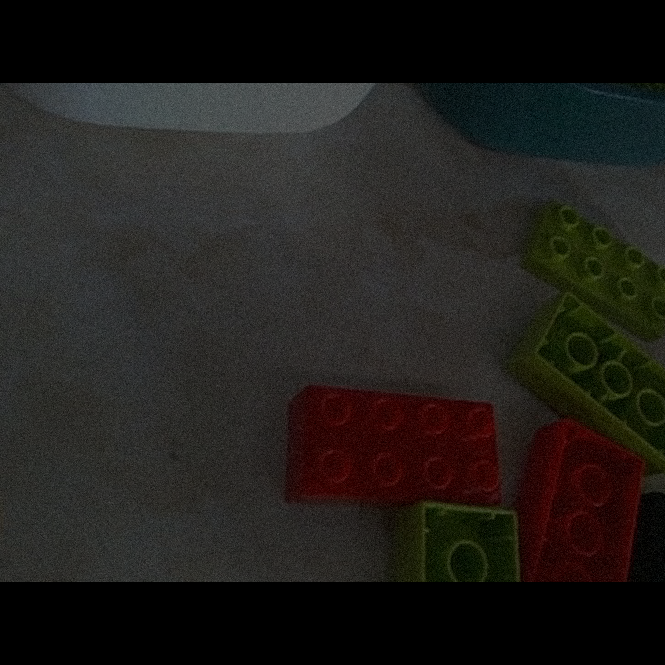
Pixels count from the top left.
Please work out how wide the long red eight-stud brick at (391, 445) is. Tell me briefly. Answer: Best guess: 0.032 m.
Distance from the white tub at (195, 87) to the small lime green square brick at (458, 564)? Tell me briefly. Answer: They're about 0.163 m apart.
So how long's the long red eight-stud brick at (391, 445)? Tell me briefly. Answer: Estimated 0.065 m.
